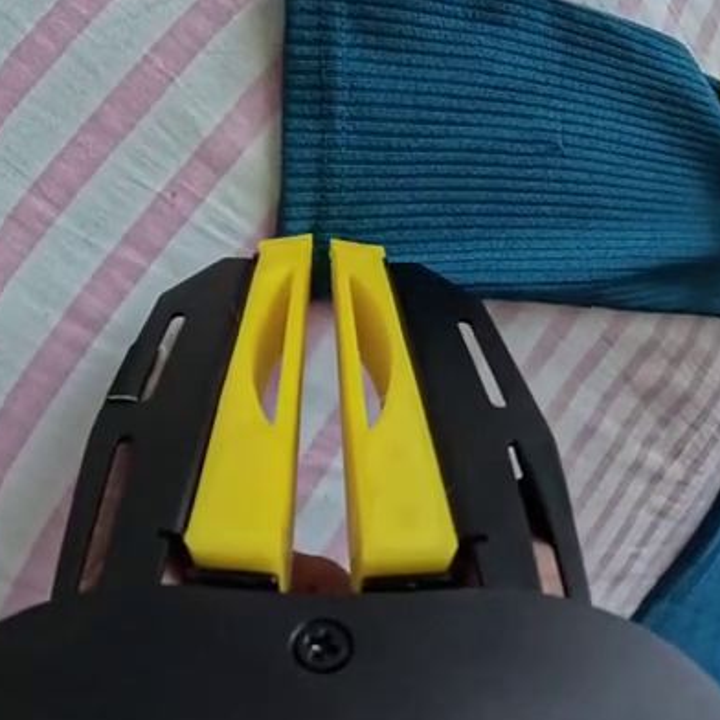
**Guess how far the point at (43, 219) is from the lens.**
139 millimeters

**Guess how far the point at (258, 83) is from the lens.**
156 millimeters

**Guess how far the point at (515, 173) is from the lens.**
195 millimeters

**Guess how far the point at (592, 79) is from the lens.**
196 millimeters

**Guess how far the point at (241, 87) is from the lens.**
154 millimeters

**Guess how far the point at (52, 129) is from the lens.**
132 millimeters

